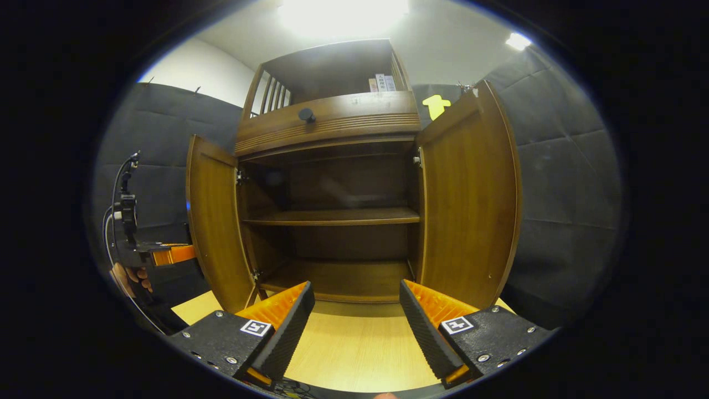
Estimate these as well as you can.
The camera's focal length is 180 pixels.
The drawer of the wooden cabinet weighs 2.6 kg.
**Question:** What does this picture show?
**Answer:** It shows a wide-angle view of a brown wooden cabinet with its two doors open, seen from behind a pair of black and orange gripper jaws.

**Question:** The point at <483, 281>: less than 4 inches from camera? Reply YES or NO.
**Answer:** NO.

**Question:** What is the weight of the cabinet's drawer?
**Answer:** 2.6 kg

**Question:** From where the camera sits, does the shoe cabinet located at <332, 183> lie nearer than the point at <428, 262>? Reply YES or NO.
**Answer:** NO.

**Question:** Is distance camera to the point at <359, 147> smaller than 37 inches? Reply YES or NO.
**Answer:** YES.

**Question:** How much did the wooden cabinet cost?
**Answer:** The photo doesn't show what the cabinet cost, so I can't tell.

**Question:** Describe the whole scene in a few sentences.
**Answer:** A brown wooden cabinet stands with both doors open, showing an empty-looking interior divided by one shelf. Above the doors is a drawer with a dark round knob, and above that an open compartment. Black and orange gripper jaws reach in from the bottom, another similar device is held at the left, and dark sheeting covers the walls around.

